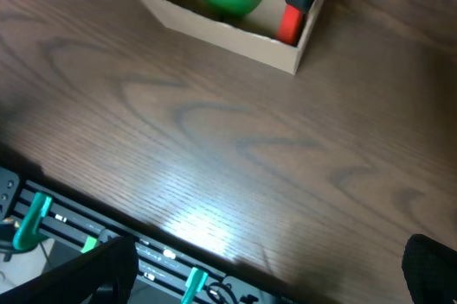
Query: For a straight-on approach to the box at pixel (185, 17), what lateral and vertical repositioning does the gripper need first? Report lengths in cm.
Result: left 9.4 centimeters and up 8.1 centimeters
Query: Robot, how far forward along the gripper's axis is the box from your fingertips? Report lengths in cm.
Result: 27.4 centimeters
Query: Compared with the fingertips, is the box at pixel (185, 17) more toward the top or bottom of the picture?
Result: top
